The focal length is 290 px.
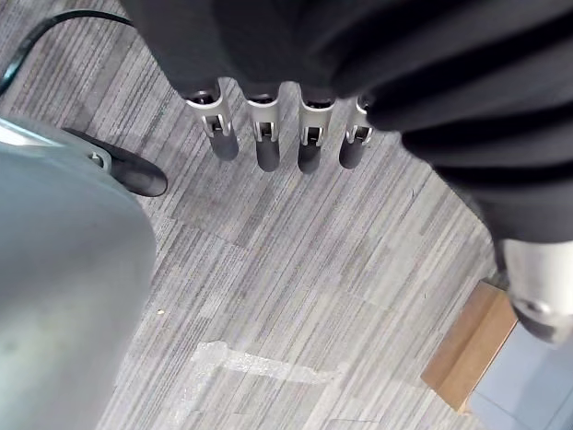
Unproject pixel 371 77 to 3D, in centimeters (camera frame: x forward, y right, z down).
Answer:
(6.0, 1.7, -2.8)

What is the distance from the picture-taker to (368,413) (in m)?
1.173

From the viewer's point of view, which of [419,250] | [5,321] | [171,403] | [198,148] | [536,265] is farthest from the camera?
[419,250]

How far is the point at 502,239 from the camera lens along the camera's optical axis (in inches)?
2.56

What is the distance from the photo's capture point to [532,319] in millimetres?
72

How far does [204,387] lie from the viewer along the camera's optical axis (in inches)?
30.92

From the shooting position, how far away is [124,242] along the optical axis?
195 millimetres

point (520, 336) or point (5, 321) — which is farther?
point (520, 336)

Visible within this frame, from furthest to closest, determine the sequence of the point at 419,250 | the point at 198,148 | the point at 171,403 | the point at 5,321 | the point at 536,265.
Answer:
the point at 419,250, the point at 171,403, the point at 198,148, the point at 5,321, the point at 536,265

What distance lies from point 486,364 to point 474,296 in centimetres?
26.2

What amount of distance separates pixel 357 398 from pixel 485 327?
1.918ft

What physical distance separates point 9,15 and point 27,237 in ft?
1.728

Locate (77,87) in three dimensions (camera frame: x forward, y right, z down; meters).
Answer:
(0.505, -0.346, -0.212)

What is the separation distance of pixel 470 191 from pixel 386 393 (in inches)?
55.68

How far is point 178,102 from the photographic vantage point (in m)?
0.576

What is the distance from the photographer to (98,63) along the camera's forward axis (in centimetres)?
50.6

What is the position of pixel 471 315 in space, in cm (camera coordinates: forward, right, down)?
(116.4, 77.2, 42.0)

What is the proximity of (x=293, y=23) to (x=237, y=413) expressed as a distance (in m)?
1.045

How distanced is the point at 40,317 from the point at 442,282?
1249 mm

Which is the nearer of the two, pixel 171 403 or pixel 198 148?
pixel 198 148

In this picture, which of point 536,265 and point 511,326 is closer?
point 536,265

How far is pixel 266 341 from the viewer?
0.828 meters

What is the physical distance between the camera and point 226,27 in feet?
0.232
